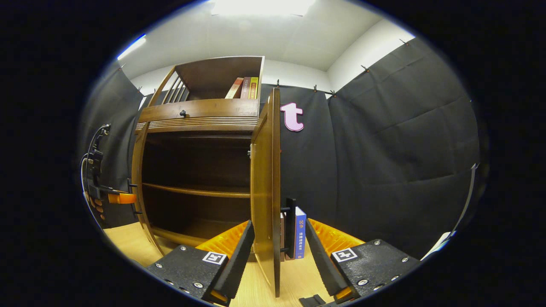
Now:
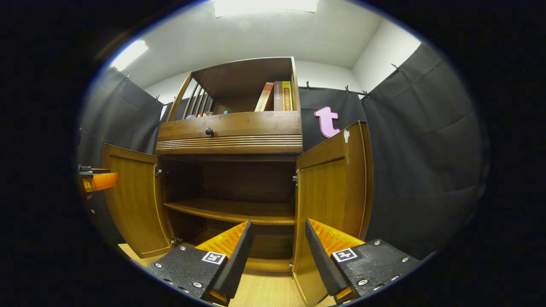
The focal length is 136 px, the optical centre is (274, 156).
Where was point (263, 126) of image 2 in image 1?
[227, 110]
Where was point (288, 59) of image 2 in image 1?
[259, 58]
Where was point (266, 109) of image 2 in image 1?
[233, 98]
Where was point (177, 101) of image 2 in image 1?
[157, 93]
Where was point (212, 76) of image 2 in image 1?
[191, 71]
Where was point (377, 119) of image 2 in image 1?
[341, 115]
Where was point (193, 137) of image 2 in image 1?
[168, 118]
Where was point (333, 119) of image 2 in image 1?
[298, 114]
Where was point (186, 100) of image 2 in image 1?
[165, 92]
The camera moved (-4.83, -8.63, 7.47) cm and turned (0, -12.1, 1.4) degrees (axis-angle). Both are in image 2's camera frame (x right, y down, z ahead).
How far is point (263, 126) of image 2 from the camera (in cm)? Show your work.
Same point in image 1: (227, 110)
Lens distortion: too large to triangulate
Depth ≈ 40.3 cm
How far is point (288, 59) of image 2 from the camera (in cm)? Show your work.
Same point in image 1: (259, 58)
Lens distortion: too large to triangulate
Depth ≈ 53.0 cm
